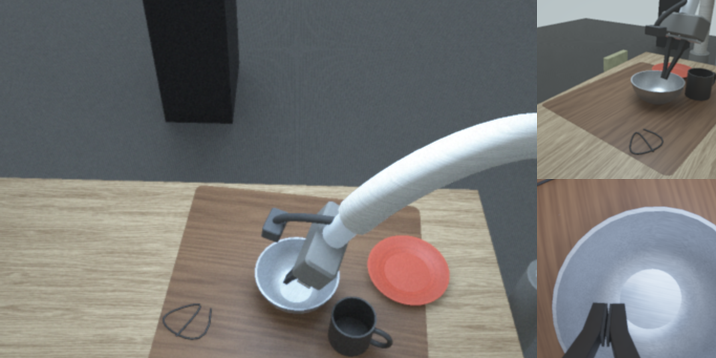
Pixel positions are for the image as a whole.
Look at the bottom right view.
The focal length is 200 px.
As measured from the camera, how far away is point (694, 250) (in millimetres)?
172

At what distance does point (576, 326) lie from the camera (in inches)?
6.49

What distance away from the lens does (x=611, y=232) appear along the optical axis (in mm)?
154

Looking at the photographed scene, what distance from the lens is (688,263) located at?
0.184 meters

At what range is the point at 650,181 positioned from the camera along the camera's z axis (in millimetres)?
195

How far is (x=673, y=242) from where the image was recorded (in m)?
0.175

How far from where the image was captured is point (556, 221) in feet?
0.657

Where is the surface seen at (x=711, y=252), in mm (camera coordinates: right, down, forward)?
(74, -12, 160)

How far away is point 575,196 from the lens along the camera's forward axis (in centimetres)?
19.8
